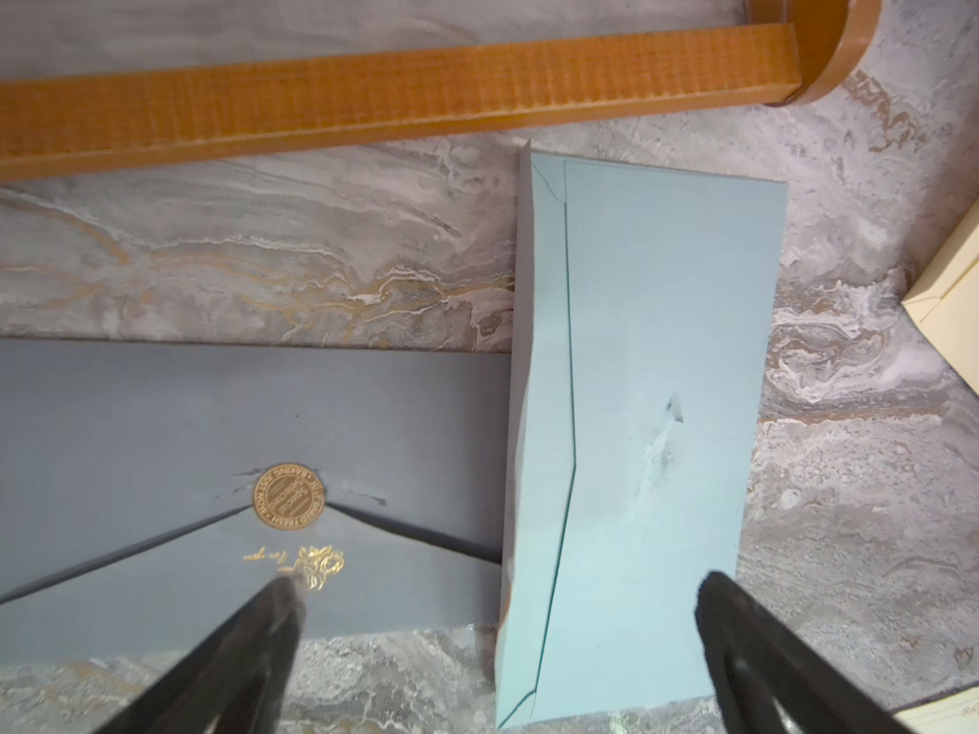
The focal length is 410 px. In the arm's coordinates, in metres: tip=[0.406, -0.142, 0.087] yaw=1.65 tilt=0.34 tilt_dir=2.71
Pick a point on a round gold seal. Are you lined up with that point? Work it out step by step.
Round gold seal: pixel (289, 495)
Going straight down, the gripper lands at: (470, 464)
Offset right in the image ≈ -0.068 m
Offset up in the image ≈ -0.007 m
Image right, in the arm's axes = (cos(yaw), sin(yaw)) = (cos(1.65), sin(1.65)) = (-0.079, 0.997)
Image up, in the arm's axes = (-sin(yaw), cos(yaw)) = (-0.997, -0.079)
Move = offset right × image right + offset up × image up = -0.068 × (-0.079, 0.997) + (-0.007) × (-0.997, -0.079) = (0.012, -0.067) m
New position = tip + move = (0.406, -0.142) + (0.012, -0.067) = (0.418, -0.209) m
Length of the move = √(0.012² + (-0.067)²) = 0.068 m
Lined up (within 0.02 m)? 0.068 ≥ 0.02, so no
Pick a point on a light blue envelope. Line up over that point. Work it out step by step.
Light blue envelope: pixel (648, 412)
Going straight down, the gripper lands at: (470, 464)
Offset right in the image ≈ 0.075 m
Offset up in the image ≈ 0.015 m
Image right, in the arm's axes = (cos(yaw), sin(yaw)) = (cos(1.65), sin(1.65)) = (-0.079, 0.997)
Image up, in the arm's axes = (-sin(yaw), cos(yaw)) = (-0.997, -0.079)
Move = offset right × image right + offset up × image up = 0.075 × (-0.079, 0.997) + 0.015 × (-0.997, -0.079) = (-0.021, 0.074) m
New position = tip + move = (0.406, -0.142) + (-0.021, 0.074) = (0.385, -0.068) m
Length of the move = √((-0.021)² + 0.074²) = 0.077 m
Lined up before the move (within 0.02 m)? 0.077 ≥ 0.02, so no
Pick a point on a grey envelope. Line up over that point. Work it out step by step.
Grey envelope: pixel (172, 444)
Going straight down, the gripper lands at: (470, 464)
Offset right in the image ≈ -0.105 m
Offset up in the image ≈ 0.014 m
Image right, in the arm's axes = (cos(yaw), sin(yaw)) = (cos(1.65), sin(1.65)) = (-0.079, 0.997)
Image up, in the arm's axes = (-sin(yaw), cos(yaw)) = (-0.997, -0.079)
Move = offset right × image right + offset up × image up = -0.105 × (-0.079, 0.997) + 0.014 × (-0.997, -0.079) = (-0.006, -0.106) m
New position = tip + move = (0.406, -0.142) + (-0.006, -0.106) = (0.400, -0.248) m
Length of the move = √((-0.006)² + (-0.106)²) = 0.106 m
Lined up before the move (within 0.02 m)? 0.106 ≥ 0.02, so no
